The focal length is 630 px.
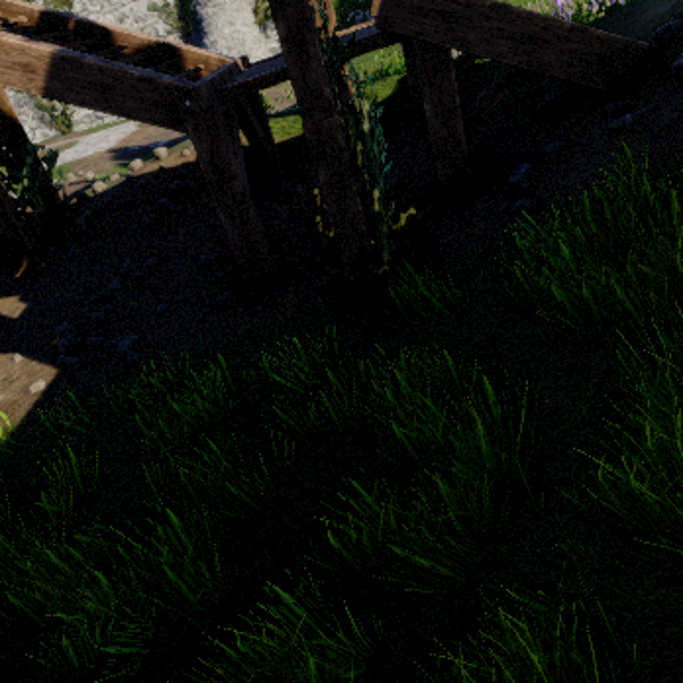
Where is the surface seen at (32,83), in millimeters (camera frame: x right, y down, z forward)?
(-3632, -2916, 7675)

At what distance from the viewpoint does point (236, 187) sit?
318 inches

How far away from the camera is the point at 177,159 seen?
42.0ft

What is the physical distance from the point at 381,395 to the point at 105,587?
2.65 metres

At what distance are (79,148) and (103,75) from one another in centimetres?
2075

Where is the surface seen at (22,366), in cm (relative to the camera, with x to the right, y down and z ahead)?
(-466, 42, 894)

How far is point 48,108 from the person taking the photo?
33.2 metres

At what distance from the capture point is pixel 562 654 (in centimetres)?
238

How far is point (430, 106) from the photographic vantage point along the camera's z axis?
7.83m

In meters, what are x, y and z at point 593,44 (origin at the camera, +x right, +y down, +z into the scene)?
(2.68, -3.09, 7.51)

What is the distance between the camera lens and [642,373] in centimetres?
373

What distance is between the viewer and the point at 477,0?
7.34 metres

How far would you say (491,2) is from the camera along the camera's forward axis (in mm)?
7345

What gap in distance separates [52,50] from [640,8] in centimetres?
770

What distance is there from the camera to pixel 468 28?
7443 millimetres
